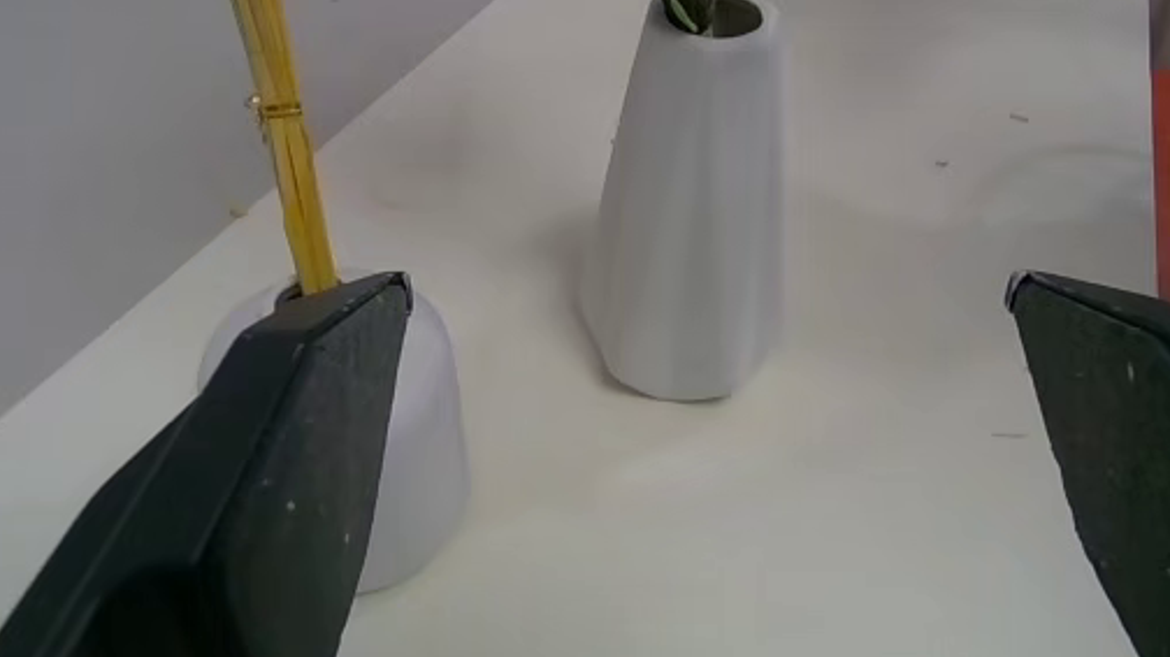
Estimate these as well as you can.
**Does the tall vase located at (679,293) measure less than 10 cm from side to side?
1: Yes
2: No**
1

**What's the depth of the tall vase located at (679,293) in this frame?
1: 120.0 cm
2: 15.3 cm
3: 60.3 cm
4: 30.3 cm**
4

